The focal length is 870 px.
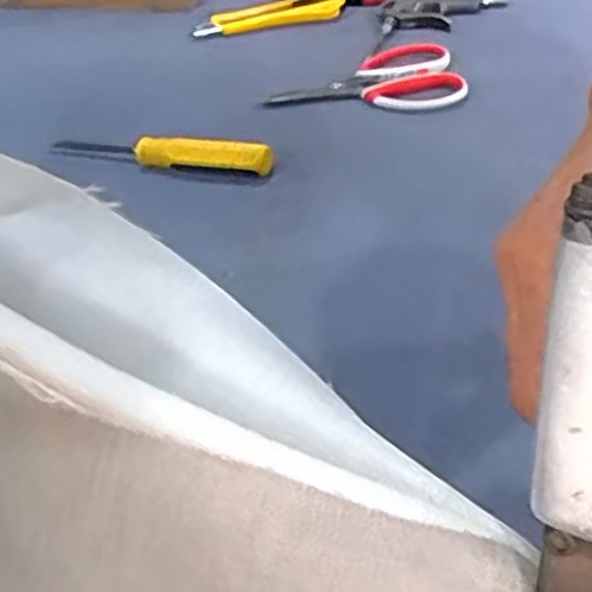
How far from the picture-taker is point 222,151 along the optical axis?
0.71m

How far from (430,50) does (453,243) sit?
0.880ft

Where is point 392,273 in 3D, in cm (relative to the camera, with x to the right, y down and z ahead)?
(7.0, -1.7, 62.6)

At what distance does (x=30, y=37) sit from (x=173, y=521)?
0.76 metres

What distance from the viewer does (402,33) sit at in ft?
2.80

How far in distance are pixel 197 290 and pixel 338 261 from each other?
0.954ft

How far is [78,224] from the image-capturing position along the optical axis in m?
0.38

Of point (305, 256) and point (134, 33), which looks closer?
point (305, 256)

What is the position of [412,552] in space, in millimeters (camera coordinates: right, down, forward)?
(35, 73, 263)

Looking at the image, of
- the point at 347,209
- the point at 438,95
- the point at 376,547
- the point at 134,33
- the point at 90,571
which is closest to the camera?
the point at 376,547

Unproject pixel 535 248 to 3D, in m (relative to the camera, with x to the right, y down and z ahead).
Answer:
(0.077, -0.015, 0.272)

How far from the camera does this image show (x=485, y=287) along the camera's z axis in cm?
60.5

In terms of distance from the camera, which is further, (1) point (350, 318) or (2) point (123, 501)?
(1) point (350, 318)

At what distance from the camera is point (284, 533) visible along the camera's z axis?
0.26m

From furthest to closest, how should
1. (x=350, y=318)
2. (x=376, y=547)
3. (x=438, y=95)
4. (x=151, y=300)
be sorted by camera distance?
(x=438, y=95) → (x=350, y=318) → (x=151, y=300) → (x=376, y=547)

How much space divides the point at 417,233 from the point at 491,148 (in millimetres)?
125

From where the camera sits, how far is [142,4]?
0.94 meters

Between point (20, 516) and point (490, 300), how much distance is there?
0.37 m

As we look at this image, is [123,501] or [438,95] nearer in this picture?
[123,501]

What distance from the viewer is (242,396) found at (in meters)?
0.32

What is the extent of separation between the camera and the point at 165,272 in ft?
1.19

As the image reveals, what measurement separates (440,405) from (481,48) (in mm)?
438

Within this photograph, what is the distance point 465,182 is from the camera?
0.69 metres
